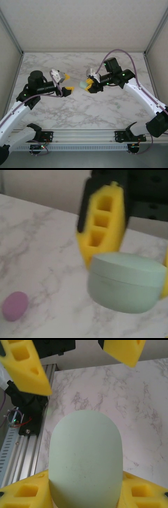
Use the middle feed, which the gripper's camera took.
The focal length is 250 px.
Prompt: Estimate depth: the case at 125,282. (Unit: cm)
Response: about 12cm

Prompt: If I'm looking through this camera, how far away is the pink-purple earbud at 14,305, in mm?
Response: about 455mm

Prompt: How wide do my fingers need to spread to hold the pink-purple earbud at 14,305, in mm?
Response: about 60mm

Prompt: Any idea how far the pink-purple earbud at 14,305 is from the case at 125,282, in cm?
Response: about 36cm

